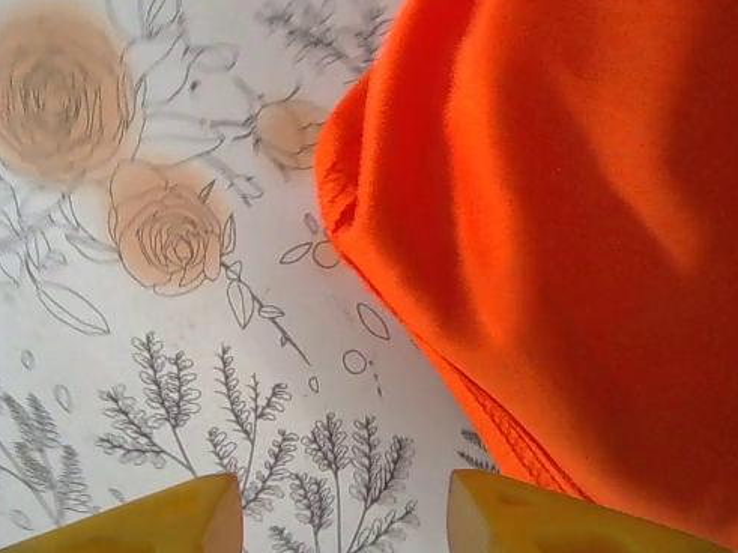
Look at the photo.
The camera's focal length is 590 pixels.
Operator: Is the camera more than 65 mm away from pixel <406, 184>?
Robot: yes
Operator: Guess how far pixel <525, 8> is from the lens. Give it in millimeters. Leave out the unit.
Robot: 105
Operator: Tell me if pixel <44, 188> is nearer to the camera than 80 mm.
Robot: no
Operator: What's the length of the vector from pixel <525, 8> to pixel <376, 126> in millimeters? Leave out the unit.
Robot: 34
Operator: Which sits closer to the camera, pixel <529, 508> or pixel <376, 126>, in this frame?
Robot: pixel <529, 508>
